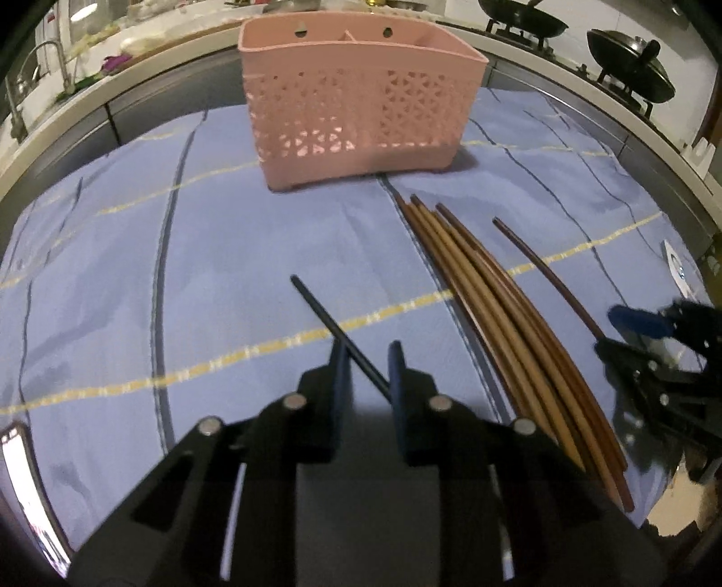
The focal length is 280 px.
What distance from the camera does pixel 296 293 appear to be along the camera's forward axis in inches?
5.60

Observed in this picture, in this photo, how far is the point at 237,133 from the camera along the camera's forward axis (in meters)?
0.230

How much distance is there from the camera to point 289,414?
0.243ft

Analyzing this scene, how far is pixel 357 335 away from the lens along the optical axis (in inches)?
5.27

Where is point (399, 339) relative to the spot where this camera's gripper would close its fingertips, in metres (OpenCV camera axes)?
(0.017, -0.008, 0.005)

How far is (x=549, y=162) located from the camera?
0.257 m

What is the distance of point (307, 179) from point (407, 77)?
9.7 centimetres

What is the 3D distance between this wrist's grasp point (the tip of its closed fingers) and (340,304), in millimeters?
30

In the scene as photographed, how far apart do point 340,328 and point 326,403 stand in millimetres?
50

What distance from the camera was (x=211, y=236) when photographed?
6.14 inches

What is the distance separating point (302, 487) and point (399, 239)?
145 mm

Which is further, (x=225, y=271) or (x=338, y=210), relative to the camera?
(x=338, y=210)

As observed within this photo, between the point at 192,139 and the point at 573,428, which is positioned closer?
the point at 573,428

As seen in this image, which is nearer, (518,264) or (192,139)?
(518,264)

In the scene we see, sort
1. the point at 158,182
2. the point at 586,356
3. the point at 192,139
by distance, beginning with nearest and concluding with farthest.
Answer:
the point at 586,356 < the point at 158,182 < the point at 192,139

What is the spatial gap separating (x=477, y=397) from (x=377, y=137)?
0.169 metres

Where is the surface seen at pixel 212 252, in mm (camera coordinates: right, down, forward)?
(-92, -20, 150)

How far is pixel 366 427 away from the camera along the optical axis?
112 millimetres

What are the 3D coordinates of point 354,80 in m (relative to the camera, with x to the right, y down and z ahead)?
(-0.007, -0.117, 0.128)

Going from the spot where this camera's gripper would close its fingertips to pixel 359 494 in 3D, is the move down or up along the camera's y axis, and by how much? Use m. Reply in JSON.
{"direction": "down", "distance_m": 0.055}

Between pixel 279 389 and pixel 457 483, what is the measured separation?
0.294 feet

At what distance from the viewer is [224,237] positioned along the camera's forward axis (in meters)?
0.157

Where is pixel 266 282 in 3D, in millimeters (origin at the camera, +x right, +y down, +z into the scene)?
(-53, -2, 143)

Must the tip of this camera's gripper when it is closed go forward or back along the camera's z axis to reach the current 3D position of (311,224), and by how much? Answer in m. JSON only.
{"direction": "forward", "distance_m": 0.037}

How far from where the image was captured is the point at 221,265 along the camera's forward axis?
0.146m

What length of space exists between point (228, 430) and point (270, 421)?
14 millimetres

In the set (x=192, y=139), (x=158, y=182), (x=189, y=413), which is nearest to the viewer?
(x=189, y=413)
